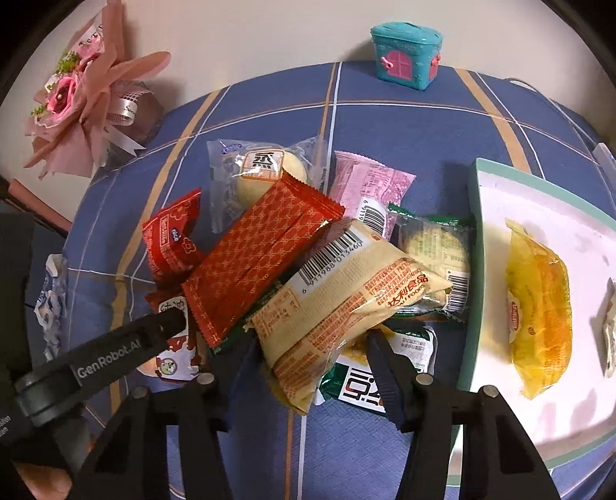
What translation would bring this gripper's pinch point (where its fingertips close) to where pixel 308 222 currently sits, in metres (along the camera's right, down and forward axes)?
(-0.003, -0.065, 0.009)

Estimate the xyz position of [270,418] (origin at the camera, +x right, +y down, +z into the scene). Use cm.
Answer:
(-3.0, 10.6, 14.4)

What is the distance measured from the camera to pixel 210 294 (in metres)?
0.15

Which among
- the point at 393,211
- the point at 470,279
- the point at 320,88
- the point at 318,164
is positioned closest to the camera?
the point at 470,279

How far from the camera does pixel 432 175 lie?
0.566 feet

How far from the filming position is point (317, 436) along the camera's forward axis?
0.438 feet

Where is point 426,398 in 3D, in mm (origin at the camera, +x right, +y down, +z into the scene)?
(38, 43, 64)

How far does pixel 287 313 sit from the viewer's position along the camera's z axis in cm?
10.8

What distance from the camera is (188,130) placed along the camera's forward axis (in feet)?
0.96

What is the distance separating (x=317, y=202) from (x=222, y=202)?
82 millimetres

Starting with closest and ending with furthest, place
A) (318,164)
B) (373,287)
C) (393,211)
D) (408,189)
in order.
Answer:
1. (373,287)
2. (393,211)
3. (408,189)
4. (318,164)

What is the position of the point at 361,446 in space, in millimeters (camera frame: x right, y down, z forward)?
(33, 118, 125)

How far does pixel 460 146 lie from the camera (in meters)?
0.17

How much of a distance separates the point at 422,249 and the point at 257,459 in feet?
0.62

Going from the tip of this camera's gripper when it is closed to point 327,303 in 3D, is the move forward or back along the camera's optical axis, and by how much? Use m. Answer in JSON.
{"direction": "back", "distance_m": 0.026}

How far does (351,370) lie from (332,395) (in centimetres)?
1.9

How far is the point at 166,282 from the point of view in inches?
6.82

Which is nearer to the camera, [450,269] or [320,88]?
[450,269]

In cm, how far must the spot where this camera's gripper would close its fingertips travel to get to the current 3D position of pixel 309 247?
5.1

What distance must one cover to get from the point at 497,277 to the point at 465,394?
0.11m

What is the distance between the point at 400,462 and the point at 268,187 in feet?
0.71

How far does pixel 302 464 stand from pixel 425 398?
4.83 inches

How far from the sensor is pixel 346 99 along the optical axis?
0.23 metres

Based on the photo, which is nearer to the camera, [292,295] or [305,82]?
[292,295]

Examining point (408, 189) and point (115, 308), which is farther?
point (115, 308)

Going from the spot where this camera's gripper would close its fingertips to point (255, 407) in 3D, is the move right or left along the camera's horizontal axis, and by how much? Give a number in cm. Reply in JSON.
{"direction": "left", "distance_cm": 4.2}

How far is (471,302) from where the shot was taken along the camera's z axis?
0.422 feet
